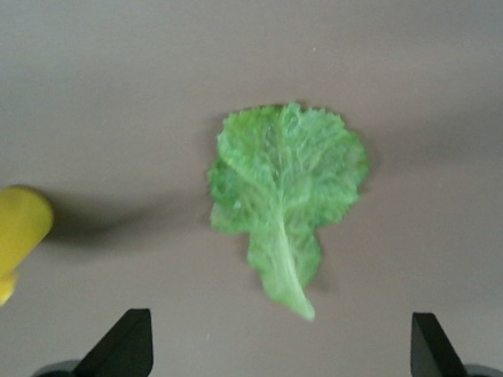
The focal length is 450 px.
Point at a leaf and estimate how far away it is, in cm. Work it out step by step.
Location: (285, 187)
Endpoints: (208, 174), (336, 222)
Size in the image = √((336 − 208)² + (222 − 174)²) = 137 px
Actual size ≈ 10.7 cm
Distance = focal length × actual size / size in the image = 450 × 10.7 / 137 = 35.1 cm
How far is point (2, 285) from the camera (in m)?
0.233
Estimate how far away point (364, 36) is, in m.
0.301
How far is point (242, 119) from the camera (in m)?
0.308
